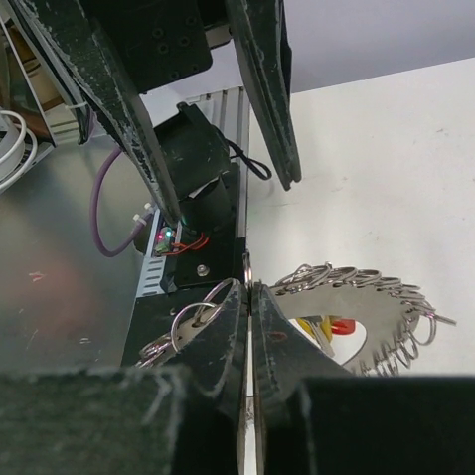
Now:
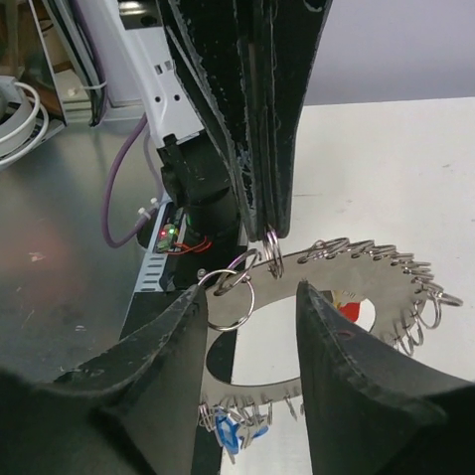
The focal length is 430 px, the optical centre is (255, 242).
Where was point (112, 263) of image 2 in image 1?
[112, 274]
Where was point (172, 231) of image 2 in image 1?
[169, 233]
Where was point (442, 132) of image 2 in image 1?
[432, 99]
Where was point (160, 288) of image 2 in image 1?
[161, 290]
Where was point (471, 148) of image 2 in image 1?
[463, 110]
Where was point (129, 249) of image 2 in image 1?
[127, 257]
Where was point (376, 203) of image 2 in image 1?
[372, 177]
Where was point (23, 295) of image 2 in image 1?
[26, 316]
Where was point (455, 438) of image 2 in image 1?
on the gripper
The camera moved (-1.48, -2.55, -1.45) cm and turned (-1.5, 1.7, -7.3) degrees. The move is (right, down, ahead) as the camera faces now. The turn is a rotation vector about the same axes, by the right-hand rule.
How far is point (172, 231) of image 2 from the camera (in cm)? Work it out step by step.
In image 1: (169, 233)
Lens distortion: small
With the camera's turn undone = (169, 233) rotated by (1.5, -1.7, 7.3) degrees = (158, 210)
Shift in y = 210 - 231 = -21 px
Pixels from centre = 210 - 242 = -32 px
Depth = (focal length * move down - pixels from centre * move ahead) / shift = (430 * (-2.55) - (-32) * (-1.45)) / (-21) = (-1096.5 - 46.4) / (-21) = -1142.9 / (-21) = 54.4 cm
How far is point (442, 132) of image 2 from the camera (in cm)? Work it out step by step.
In image 1: (432, 99)
Lens distortion: small
With the camera's turn undone = (432, 99) rotated by (1.5, -1.7, 7.3) degrees = (436, 111)
Shift in y = 111 - 132 = -21 px
Pixels from centre = 111 - 242 = -131 px
Depth = (focal length * move down - pixels from centre * move ahead) / shift = (430 * (-2.55) - (-131) * (-1.45)) / (-21) = (-1096.5 - 189.95) / (-21) = -1286.45 / (-21) = 61.3 cm
